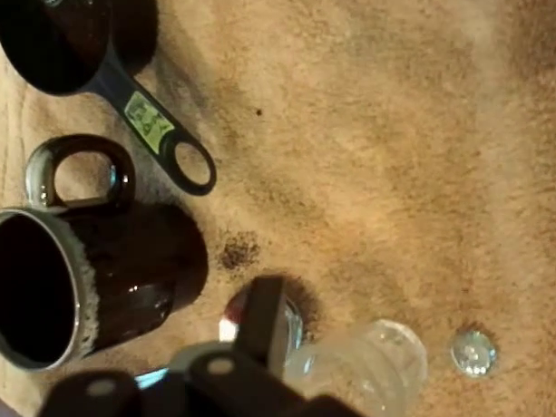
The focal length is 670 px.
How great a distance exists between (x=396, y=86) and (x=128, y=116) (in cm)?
12.8

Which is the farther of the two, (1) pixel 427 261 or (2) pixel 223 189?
(2) pixel 223 189

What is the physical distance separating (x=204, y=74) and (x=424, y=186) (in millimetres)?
128

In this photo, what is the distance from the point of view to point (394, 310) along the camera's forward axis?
291mm

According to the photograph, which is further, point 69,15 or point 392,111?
point 69,15

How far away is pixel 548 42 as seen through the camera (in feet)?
0.779

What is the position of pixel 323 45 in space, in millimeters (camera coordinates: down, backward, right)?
(-71, -294, 20)

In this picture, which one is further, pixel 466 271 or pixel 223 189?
pixel 223 189

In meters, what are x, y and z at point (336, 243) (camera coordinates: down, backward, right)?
(0.016, -0.303, 0.027)

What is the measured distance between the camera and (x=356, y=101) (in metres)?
0.289

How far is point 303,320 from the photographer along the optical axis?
320 mm

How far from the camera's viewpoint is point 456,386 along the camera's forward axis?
0.277 m

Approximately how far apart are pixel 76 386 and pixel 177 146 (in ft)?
0.701

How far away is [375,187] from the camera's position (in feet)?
0.947

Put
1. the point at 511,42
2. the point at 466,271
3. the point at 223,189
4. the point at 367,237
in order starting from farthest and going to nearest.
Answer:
the point at 223,189, the point at 367,237, the point at 466,271, the point at 511,42

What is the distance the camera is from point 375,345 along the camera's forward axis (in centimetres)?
27.2

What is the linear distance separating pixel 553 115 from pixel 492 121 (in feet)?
0.076

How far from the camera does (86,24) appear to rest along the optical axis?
14.68 inches

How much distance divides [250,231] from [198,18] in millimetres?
108

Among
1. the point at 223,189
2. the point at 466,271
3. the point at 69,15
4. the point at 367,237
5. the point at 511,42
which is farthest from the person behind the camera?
the point at 69,15

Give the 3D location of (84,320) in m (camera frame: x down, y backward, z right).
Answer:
(0.047, -0.287, -0.081)

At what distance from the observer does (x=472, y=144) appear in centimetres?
26.1

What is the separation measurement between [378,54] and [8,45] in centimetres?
20.6
